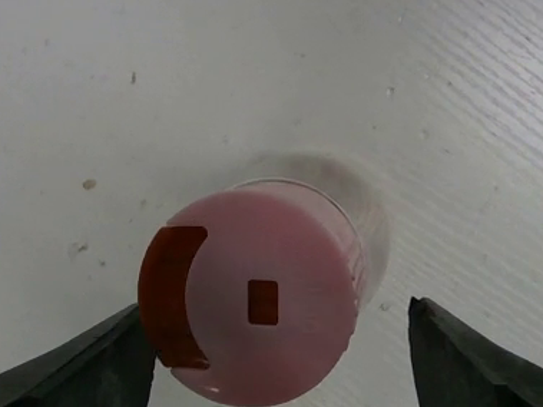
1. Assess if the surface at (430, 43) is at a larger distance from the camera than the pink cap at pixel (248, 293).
Yes.
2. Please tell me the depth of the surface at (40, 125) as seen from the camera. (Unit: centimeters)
23.4 cm.
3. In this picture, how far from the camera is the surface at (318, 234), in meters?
0.112 m.
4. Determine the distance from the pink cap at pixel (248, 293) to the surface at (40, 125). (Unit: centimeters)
15.7 cm.
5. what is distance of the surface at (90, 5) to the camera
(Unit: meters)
0.227 m.
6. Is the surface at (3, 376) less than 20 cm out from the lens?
Yes.
